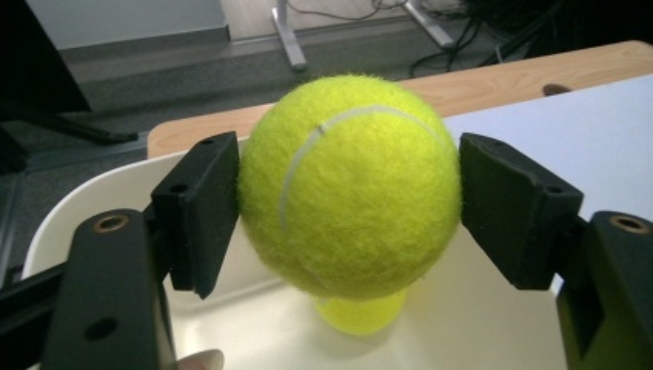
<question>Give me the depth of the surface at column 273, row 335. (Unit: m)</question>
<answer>0.245 meters</answer>
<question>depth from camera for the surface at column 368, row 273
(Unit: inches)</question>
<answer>2.9 inches</answer>
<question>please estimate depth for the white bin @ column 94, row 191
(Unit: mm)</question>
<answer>164 millimeters</answer>
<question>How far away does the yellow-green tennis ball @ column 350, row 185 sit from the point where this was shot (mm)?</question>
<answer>67 millimeters</answer>
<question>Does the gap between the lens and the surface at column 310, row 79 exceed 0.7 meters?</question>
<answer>yes</answer>
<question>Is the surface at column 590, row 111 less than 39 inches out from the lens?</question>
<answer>yes</answer>
